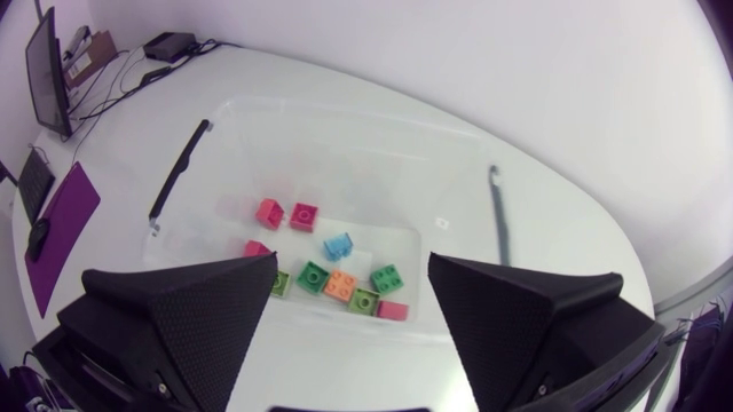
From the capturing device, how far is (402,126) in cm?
23.5

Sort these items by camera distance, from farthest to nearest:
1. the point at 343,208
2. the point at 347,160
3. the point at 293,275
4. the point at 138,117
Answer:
the point at 138,117 → the point at 343,208 → the point at 293,275 → the point at 347,160

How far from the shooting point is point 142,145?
1.373 ft

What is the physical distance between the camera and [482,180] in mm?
232

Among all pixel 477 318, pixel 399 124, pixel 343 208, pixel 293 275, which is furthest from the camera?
pixel 343 208

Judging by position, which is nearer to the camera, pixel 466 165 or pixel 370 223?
pixel 466 165

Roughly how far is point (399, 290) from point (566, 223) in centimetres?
38.0

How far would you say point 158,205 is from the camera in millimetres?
158

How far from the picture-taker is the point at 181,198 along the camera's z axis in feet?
0.60

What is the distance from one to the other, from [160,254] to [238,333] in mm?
139

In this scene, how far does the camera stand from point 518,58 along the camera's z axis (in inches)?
14.42

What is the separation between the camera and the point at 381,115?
0.23 meters

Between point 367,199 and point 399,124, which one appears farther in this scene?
point 367,199

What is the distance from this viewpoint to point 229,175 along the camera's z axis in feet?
0.85

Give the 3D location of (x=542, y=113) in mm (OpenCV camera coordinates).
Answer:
(380, -161, 416)

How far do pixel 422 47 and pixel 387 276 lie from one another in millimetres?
430

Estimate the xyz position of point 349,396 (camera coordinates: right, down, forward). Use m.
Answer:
(-0.007, 0.242, 0.240)

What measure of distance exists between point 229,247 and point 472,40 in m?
0.52

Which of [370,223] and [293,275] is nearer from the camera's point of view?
[293,275]

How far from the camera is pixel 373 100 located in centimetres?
52.6

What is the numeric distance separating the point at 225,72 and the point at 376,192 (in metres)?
0.54

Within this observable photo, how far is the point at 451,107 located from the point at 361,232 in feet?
1.18

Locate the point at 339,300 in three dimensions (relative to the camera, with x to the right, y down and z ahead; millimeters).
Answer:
(-20, 132, 300)
